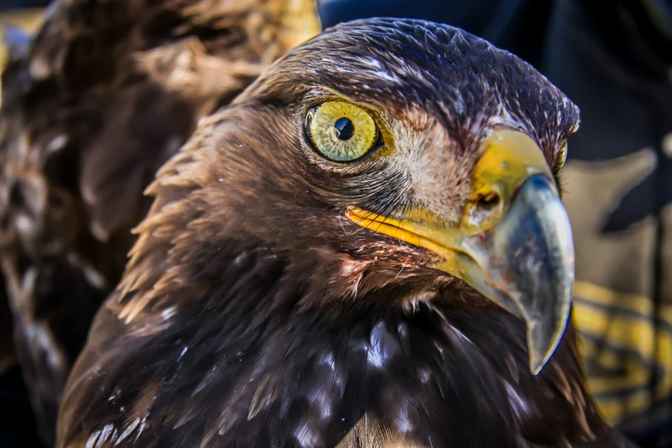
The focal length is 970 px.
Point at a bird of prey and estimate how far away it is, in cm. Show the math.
Pixel: (353, 263)
Edges: (61, 405), (576, 126)
Apparent size = sqrt((576 - 61)^2 + (405 - 126)^2) = 586 px
Actual size ≈ 15.0 cm
Distance from the camera = focal length * actual size / apparent size = 970 * 15.0 / 586 = 24.8 cm
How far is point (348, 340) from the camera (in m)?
0.254
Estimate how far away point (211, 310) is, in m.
0.261
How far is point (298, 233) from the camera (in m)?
0.251
